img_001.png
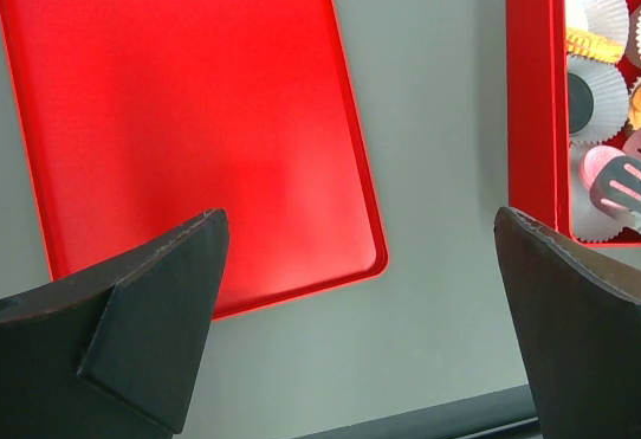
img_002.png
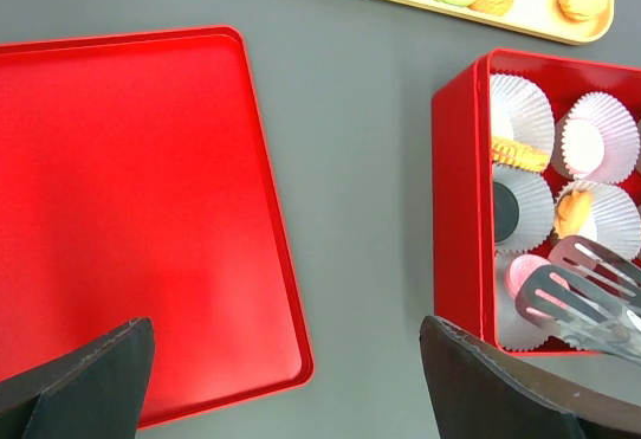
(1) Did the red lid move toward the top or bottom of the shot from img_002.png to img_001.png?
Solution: Top
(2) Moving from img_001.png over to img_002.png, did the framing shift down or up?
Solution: Up
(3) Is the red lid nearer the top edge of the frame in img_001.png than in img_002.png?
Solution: Yes
